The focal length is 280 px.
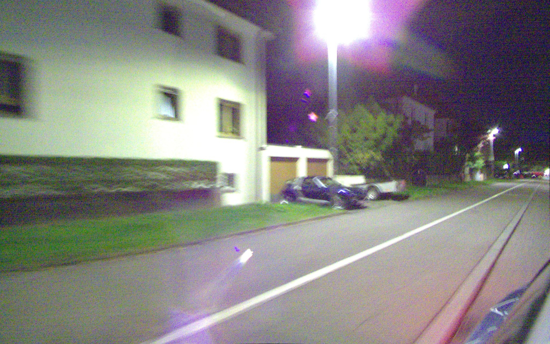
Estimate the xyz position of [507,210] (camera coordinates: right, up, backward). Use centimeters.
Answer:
(842, -143, -1012)

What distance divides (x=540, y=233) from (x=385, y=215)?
3.46 metres

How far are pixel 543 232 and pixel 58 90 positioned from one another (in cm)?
1238

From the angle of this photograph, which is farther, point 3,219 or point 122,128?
point 122,128

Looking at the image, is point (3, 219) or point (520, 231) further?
point (520, 231)

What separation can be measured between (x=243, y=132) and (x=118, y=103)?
4761mm

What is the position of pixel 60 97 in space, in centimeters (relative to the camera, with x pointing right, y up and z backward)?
(-541, 177, -732)

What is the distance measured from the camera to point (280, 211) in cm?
757

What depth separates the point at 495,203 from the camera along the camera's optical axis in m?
12.2

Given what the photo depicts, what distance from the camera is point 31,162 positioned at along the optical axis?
5812 millimetres

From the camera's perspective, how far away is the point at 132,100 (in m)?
8.59

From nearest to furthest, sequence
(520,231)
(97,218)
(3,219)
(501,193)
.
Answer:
(3,219) → (97,218) → (520,231) → (501,193)

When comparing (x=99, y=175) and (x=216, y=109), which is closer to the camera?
(x=99, y=175)

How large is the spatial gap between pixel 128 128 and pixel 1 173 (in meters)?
3.35

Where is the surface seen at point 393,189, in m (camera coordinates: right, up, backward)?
(5.46, -0.91, -12.68)

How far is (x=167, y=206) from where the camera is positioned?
25.1 feet

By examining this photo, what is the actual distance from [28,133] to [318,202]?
8.20m

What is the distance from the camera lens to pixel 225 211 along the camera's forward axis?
25.5 ft

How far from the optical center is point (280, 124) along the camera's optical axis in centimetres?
2018

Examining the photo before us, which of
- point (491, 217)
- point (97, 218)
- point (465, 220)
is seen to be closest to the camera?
point (97, 218)

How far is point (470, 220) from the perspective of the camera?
792 centimetres

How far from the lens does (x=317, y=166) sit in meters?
15.8

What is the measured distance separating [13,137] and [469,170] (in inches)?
1595
